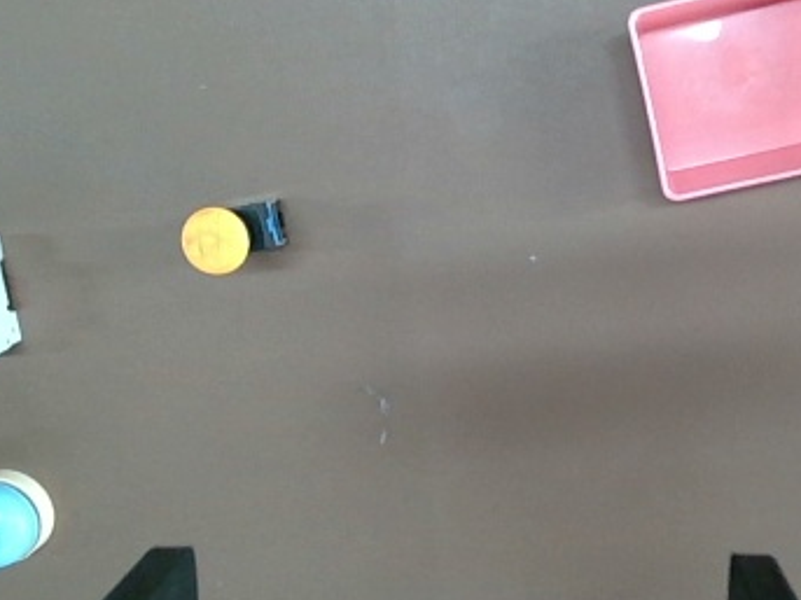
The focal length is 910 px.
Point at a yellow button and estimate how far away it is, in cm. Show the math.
Position in the image: (216, 239)
Endpoints: (216, 208), (216, 274)
Size in the image = 274 - 208 = 66 px
Actual size: about 3.7 cm
Distance from the camera = focal length * actual size / size in the image = 910 * 3.7 / 66 = 51.0 cm
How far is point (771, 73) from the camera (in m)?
0.57
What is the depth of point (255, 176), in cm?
58.9
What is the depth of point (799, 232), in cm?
58.2
